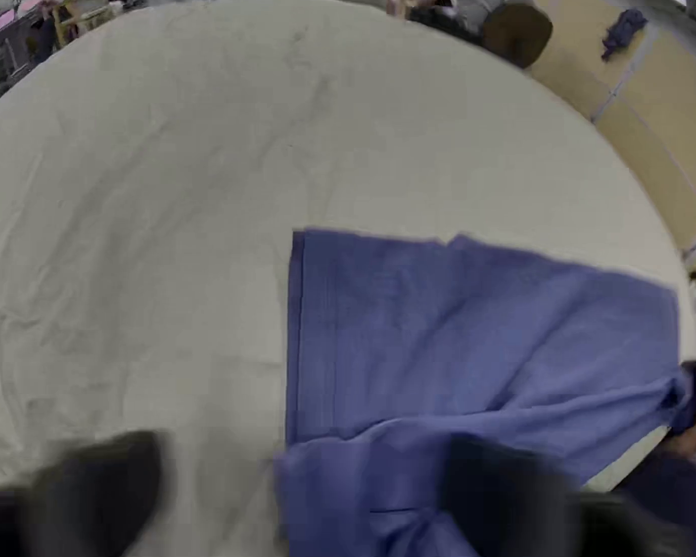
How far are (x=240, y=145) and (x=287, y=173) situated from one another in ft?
0.136

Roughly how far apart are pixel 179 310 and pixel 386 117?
21.8 cm

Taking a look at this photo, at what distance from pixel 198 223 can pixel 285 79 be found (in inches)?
7.25

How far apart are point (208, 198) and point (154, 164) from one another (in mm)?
54

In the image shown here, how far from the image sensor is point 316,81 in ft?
0.769

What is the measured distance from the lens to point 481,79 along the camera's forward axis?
0.391m

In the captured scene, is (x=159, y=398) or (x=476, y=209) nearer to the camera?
(x=159, y=398)

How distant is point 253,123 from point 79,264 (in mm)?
150

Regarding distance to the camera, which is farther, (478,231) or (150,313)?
(478,231)

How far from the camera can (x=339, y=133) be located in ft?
0.642

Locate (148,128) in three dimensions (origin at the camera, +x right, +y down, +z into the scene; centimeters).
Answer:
(-14.5, -11.8, 16.2)

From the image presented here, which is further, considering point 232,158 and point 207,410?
point 232,158

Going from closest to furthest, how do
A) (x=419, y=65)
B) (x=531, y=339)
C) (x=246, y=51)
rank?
(x=531, y=339) < (x=246, y=51) < (x=419, y=65)

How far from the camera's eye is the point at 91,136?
0.489 ft

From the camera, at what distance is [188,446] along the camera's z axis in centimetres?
9.1

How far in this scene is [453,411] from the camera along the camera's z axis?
12.3 centimetres

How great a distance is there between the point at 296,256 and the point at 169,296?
6.5 cm

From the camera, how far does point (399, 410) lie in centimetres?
11.8

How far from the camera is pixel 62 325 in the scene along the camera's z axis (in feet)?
0.298

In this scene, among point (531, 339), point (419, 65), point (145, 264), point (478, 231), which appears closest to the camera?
point (145, 264)

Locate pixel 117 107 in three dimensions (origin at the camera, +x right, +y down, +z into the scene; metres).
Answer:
(-0.197, -0.161, 0.171)

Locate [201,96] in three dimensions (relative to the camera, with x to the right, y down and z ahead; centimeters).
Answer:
(-11.7, -15.8, 19.1)

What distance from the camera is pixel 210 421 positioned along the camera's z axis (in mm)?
98
